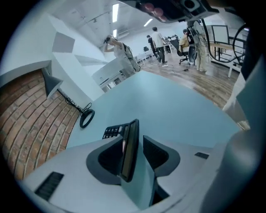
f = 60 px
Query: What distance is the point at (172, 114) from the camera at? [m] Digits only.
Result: 0.147
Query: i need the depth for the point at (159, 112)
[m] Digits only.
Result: 0.171
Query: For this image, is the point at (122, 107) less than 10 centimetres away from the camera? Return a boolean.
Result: false
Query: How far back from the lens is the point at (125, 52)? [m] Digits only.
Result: 1.154
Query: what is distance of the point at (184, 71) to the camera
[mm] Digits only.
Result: 1485
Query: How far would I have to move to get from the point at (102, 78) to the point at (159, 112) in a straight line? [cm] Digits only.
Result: 123.9
